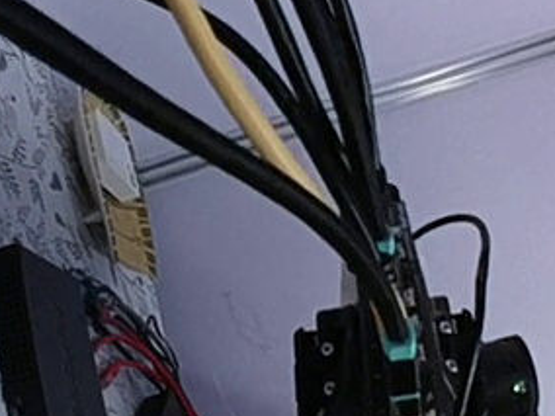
What's the depth to the spot at x=481, y=172? -> 899 mm
How much is the distance from the spot at x=6, y=196 to the spot at x=243, y=233? -> 483 mm
The spot at x=243, y=233 is how far from the camera? -> 916 mm
500 mm: is the spot at x=401, y=176 farther than that from the camera? -> yes
From the camera, how far is the spot at x=348, y=342? -> 310 mm
